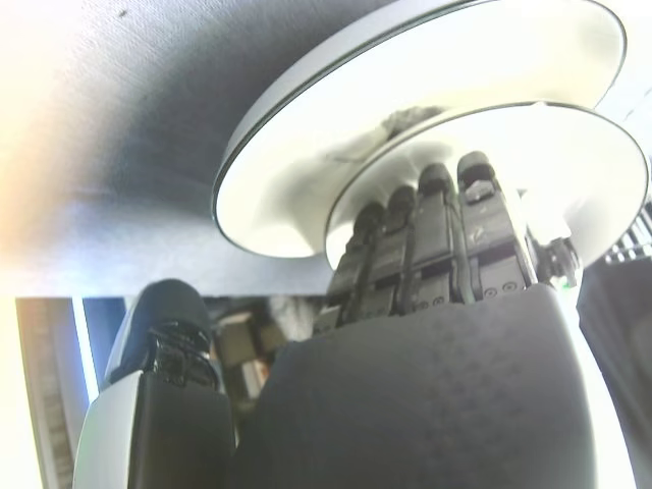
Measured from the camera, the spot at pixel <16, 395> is 14in away.
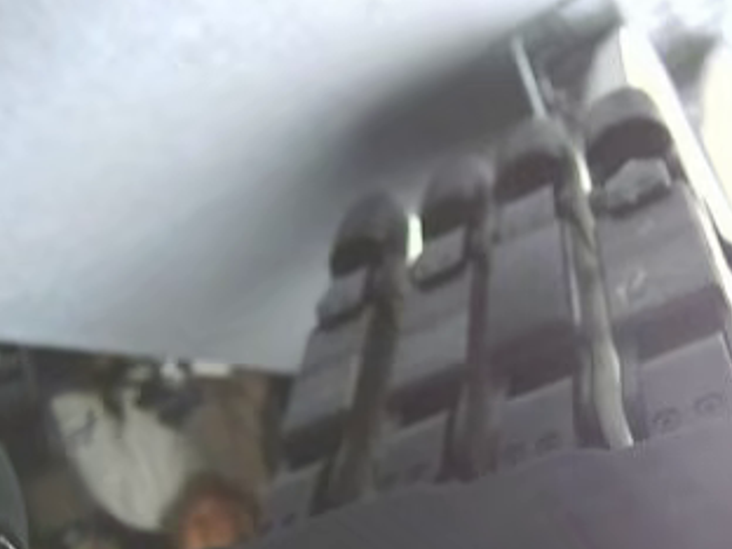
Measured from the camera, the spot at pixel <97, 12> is 9in away.
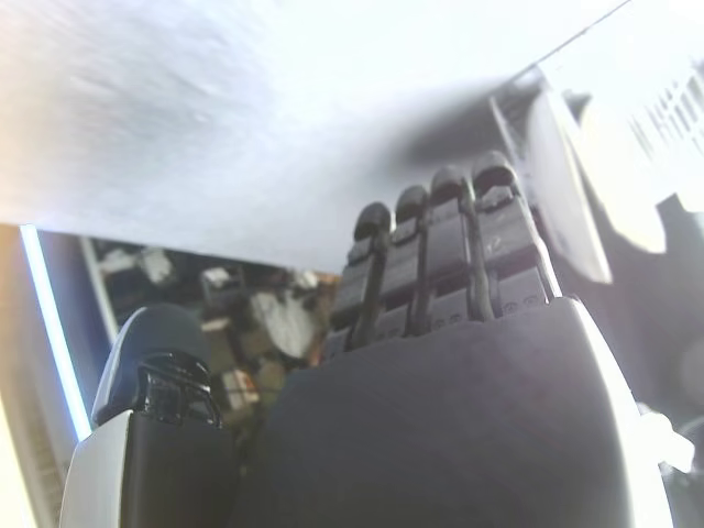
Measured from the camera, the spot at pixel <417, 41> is 9in away.
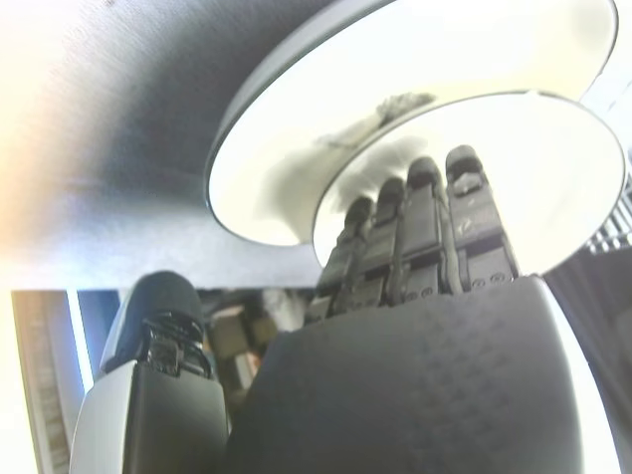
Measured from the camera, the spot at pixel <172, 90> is 5in away.
